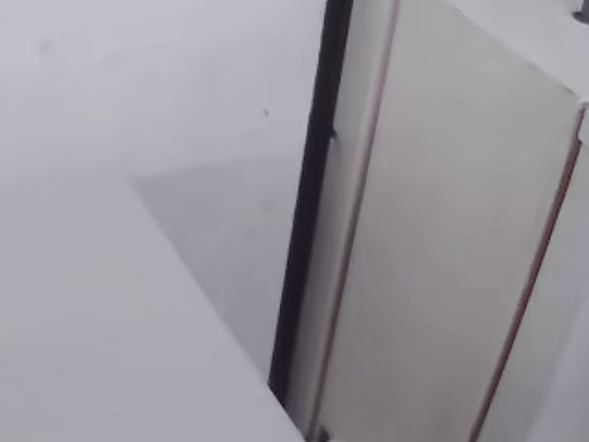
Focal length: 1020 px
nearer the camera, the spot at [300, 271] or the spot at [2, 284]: The spot at [2, 284]
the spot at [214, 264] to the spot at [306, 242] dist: 17.7 cm
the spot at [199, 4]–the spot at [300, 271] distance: 44.4 cm
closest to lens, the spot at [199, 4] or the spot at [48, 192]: The spot at [48, 192]
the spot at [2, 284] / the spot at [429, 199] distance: 51.5 cm
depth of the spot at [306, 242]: 114.9 cm
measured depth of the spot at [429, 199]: 93.0 cm
